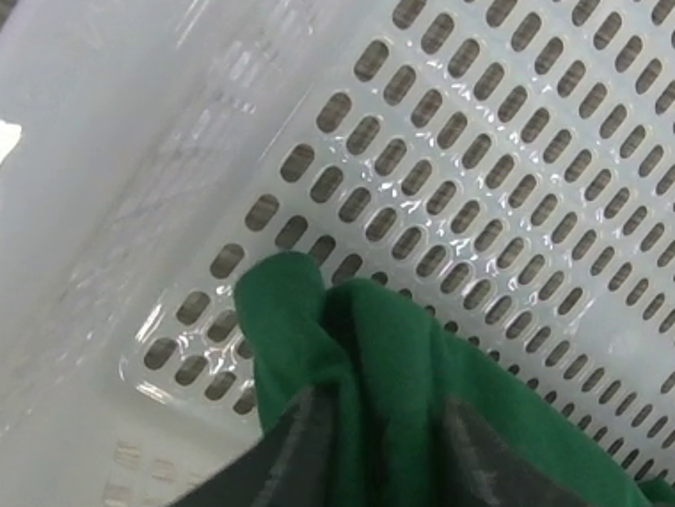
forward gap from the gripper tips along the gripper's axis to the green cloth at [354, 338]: 12 millimetres
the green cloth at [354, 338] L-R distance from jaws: 7 millimetres to the left
